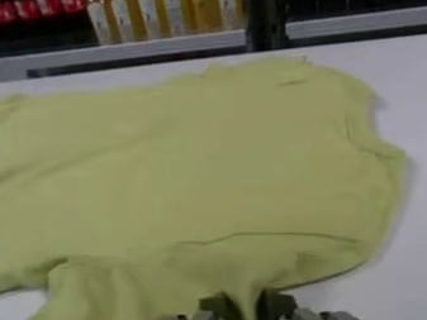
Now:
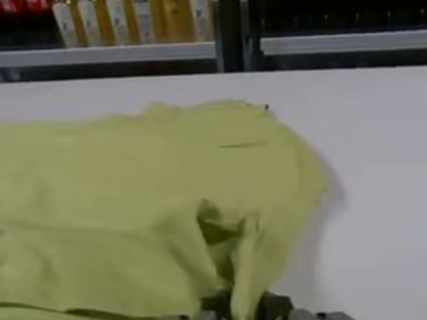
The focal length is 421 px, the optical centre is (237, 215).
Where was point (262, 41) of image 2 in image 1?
[287, 26]
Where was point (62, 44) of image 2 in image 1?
[97, 43]
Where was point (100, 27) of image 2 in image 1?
[133, 23]
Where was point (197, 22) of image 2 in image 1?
[224, 12]
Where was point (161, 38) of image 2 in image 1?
[191, 30]
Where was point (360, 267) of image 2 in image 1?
[426, 184]
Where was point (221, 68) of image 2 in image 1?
[251, 51]
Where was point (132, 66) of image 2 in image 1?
[161, 59]
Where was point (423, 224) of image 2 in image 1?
out of view
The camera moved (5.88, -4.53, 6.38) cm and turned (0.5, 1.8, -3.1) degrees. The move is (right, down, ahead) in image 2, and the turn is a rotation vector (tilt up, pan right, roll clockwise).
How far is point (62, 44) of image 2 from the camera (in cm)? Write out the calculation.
In image 1: (97, 43)
Lens distortion: small
With the camera's turn undone = (97, 43) rotated by (-0.5, -1.8, 3.1) degrees = (92, 38)
Parallax in x = 92 - 62 = 30 px
Pixels from centre = 92 - 237 = -145 px
Depth = (focal length × move right - pixels from centre × move ahead) / parallax = (421 × 5.88 - (-145) × 6.38) / 30 = (2475.48 - (-925.1)) / 30 = 3400.58 / 30 = 113.4 cm
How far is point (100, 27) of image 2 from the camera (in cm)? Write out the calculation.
In image 1: (133, 23)
Lens distortion: small
With the camera's turn undone = (133, 23) rotated by (-0.5, -1.8, 3.1) degrees = (130, 20)
Parallax in x = 130 - 100 = 30 px
Pixels from centre = 130 - 237 = -107 px
Depth = (focal length × move right - pixels from centre × move ahead) / parallax = (421 × 5.88 - (-107) × 6.38) / 30 = (2475.48 - (-682.66)) / 30 = 3158.14 / 30 = 105.3 cm
